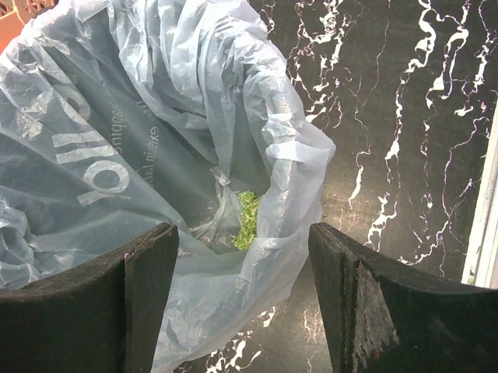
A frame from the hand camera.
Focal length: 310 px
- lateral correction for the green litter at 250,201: right
